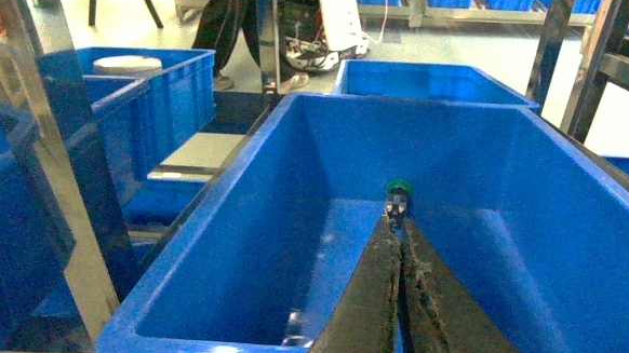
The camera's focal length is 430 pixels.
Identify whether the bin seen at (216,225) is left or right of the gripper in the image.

left

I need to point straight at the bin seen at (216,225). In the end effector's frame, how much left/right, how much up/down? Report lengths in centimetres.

11.2 to the left; 14.7 down

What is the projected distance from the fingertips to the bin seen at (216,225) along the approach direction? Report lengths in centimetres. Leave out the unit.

16.2

